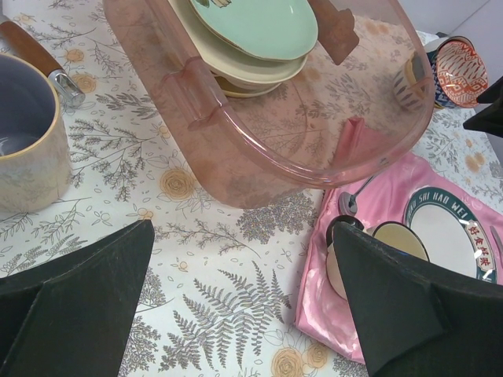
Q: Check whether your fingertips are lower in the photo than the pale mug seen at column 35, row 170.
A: Yes.
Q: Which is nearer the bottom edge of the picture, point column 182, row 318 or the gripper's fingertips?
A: Point column 182, row 318.
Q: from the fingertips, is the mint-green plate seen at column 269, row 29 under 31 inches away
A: Yes.
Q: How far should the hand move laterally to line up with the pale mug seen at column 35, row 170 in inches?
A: Left by 6.1 inches.
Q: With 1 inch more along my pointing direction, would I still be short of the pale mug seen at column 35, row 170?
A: Yes.
